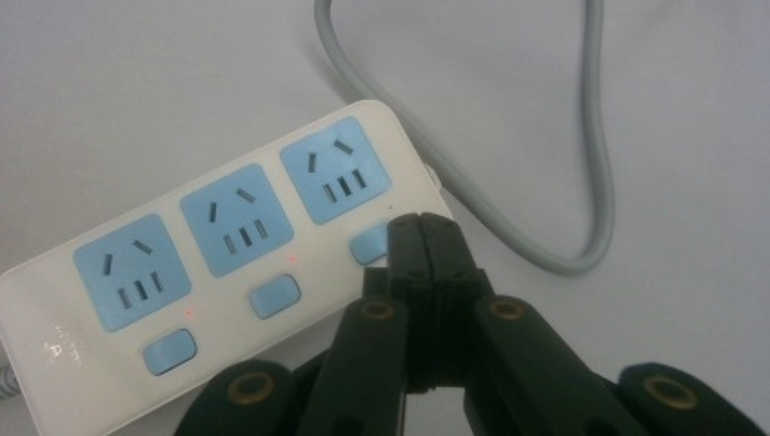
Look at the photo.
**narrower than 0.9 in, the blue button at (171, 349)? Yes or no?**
yes

